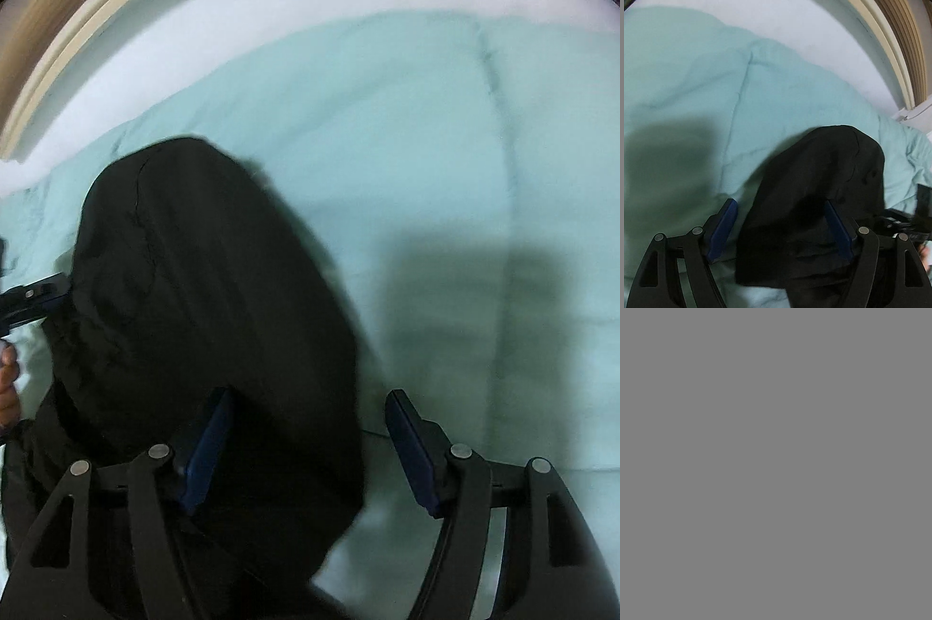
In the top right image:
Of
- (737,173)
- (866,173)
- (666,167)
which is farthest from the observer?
(866,173)

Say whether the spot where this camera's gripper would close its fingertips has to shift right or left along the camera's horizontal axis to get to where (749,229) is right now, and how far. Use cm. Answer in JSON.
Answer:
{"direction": "left", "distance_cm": 2.6}

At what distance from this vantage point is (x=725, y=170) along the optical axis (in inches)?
4.41

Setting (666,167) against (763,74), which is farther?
(763,74)

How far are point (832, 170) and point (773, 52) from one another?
16.5 centimetres

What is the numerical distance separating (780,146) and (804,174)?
3.8 centimetres

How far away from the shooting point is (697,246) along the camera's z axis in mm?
55

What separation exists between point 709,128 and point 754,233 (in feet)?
0.301

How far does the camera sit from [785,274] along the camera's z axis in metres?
0.083

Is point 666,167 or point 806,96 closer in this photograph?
point 666,167

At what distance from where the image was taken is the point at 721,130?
114mm

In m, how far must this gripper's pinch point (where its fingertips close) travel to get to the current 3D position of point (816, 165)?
0.048

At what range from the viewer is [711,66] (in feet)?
0.368

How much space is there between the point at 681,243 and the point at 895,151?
557mm

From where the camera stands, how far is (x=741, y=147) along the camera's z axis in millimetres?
124

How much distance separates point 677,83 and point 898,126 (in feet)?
2.277

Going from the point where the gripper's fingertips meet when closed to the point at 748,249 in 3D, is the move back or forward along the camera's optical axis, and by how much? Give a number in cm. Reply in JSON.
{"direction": "back", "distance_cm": 3.3}

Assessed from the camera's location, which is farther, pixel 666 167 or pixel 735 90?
pixel 735 90

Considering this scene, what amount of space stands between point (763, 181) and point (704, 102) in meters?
0.087

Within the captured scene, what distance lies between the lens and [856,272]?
40 millimetres

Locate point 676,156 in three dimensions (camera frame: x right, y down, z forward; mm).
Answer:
(-79, 1, 93)

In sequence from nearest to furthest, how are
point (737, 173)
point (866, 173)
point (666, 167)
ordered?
point (666, 167) < point (737, 173) < point (866, 173)

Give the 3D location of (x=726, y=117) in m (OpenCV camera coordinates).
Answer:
(-0.044, -0.031, 0.118)

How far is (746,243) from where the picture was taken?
0.099 m

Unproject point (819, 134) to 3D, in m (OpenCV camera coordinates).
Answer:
(0.044, -0.021, 0.151)

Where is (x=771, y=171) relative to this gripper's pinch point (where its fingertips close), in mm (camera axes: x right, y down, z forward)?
(-9, -26, 4)

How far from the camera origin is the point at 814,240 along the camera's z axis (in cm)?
10.8
